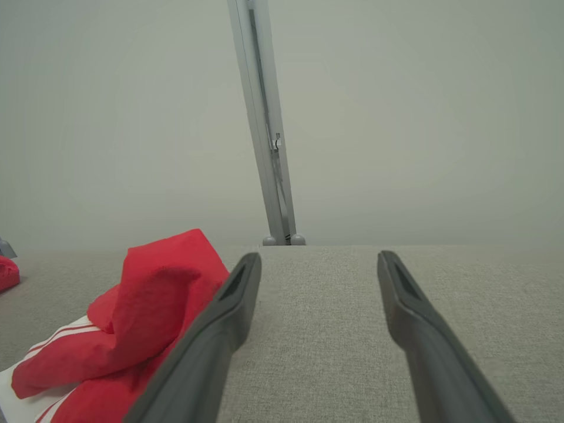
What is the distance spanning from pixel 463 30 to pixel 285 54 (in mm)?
338

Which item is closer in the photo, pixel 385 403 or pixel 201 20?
pixel 385 403

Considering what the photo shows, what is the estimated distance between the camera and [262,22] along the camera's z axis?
0.603m

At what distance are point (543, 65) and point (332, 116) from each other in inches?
15.87

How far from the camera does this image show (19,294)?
0.434 meters

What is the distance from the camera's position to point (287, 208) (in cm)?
75.2

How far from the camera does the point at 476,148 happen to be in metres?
0.572

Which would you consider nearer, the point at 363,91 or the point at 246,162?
the point at 363,91

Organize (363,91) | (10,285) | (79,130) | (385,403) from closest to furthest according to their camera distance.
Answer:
(385,403) → (10,285) → (363,91) → (79,130)

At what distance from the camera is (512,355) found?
21.7cm

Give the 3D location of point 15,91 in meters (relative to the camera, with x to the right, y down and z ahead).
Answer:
(-0.673, -0.303, 0.804)

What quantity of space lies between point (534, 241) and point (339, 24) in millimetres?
635

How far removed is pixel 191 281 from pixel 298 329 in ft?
0.392

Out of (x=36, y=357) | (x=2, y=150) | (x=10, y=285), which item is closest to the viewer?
(x=36, y=357)

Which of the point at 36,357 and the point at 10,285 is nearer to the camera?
the point at 36,357

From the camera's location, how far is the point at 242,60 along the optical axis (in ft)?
2.083

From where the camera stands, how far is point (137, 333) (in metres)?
0.203

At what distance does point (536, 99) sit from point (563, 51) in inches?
3.38

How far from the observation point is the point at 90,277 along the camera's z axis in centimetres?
45.2

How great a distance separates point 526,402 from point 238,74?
2.268 feet

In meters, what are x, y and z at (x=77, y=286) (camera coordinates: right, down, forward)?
(-0.286, 0.107, 0.427)

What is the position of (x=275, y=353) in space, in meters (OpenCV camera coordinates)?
(-0.007, 0.130, 0.255)

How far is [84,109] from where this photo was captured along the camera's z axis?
77.4 cm
